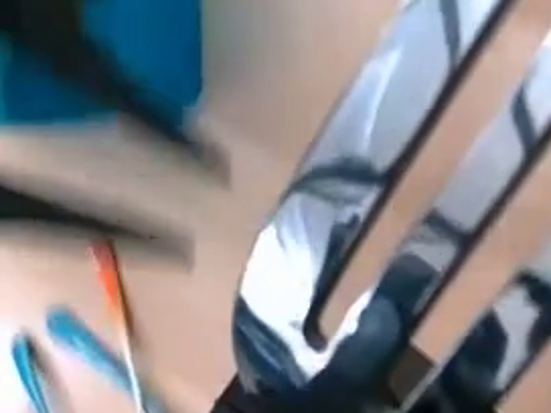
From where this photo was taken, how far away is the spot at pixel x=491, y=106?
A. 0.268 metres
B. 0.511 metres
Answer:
A
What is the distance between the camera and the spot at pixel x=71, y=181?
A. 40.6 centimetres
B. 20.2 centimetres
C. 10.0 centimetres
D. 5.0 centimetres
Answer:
A
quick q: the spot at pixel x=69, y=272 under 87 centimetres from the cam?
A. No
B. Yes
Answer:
B
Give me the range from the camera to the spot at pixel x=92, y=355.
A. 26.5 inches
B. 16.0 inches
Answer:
B
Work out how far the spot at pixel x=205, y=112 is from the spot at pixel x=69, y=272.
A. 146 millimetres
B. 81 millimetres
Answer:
A
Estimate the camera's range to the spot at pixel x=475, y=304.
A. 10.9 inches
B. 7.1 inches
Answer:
A
